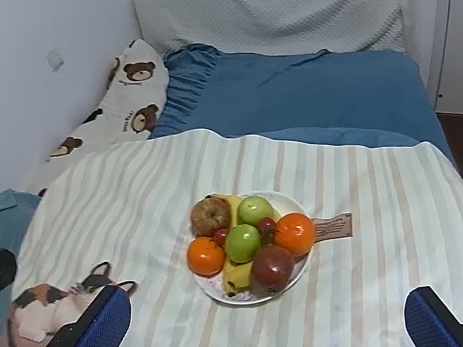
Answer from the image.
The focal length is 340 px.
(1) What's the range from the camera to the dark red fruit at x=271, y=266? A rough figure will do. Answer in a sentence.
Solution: In this image, the depth of the dark red fruit at x=271, y=266 is roughly 429 millimetres.
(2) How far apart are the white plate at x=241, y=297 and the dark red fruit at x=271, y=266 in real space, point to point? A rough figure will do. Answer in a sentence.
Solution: The distance separating the white plate at x=241, y=297 and the dark red fruit at x=271, y=266 is roughly 90 millimetres.
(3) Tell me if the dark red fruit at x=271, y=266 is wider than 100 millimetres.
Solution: no
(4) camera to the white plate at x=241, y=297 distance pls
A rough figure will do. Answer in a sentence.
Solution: The white plate at x=241, y=297 has a depth from the camera of 481 millimetres.
